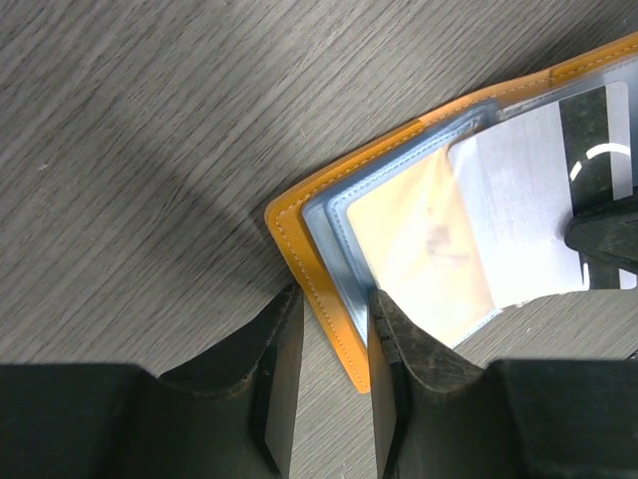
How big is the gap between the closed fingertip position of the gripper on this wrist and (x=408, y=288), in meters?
0.03

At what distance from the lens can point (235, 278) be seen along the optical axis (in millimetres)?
142

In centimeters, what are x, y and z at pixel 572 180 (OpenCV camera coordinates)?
(8.7, -2.0, 14.2)

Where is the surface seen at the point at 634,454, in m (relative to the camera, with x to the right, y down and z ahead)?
(0.022, 0.015, 0.029)

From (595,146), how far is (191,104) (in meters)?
0.12

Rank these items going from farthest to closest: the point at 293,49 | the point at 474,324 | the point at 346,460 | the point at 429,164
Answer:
the point at 346,460 > the point at 474,324 > the point at 429,164 > the point at 293,49

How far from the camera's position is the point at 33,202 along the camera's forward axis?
111 millimetres

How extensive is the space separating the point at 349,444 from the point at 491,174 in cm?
14.8

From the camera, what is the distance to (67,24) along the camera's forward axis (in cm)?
9.6

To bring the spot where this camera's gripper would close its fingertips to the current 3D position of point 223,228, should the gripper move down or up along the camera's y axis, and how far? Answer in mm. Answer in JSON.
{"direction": "up", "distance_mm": 22}

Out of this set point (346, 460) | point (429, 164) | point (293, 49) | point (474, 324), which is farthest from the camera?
point (346, 460)

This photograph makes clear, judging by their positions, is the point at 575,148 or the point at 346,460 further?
the point at 346,460

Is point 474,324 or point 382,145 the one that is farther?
point 474,324

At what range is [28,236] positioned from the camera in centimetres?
11.5

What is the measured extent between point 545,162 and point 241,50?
0.334 ft

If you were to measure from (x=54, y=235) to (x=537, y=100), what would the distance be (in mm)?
146

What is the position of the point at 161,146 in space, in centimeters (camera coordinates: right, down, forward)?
(-4.1, -2.4, 11.5)

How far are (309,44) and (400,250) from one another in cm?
6.9

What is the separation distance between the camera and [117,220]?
120 millimetres

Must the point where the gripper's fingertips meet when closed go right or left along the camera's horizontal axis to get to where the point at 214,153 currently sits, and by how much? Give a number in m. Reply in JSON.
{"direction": "left", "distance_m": 0.033}

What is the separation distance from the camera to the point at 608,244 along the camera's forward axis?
0.14 m

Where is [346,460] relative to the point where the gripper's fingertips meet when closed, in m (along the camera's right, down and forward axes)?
(0.010, 0.093, 0.068)

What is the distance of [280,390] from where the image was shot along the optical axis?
0.09 metres

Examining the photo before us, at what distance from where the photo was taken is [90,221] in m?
0.12

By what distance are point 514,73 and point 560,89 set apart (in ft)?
0.05

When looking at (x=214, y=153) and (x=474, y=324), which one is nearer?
(x=214, y=153)

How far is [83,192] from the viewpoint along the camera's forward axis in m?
0.11
